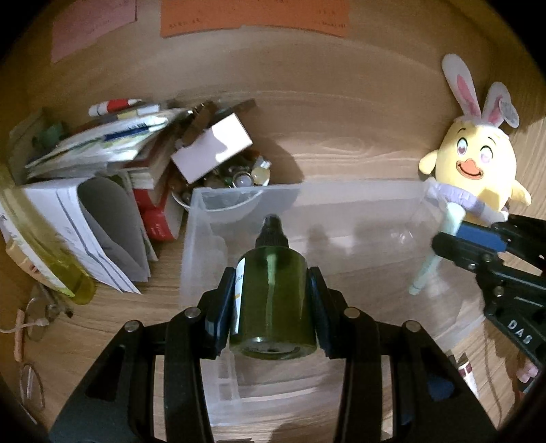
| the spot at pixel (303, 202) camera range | 185 millimeters. |
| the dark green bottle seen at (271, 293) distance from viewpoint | 85 millimeters. |
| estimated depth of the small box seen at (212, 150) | 176 millimeters. |
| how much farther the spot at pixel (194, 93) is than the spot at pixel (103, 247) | 79 millimeters. |
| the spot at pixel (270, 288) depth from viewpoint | 87 millimeters. |
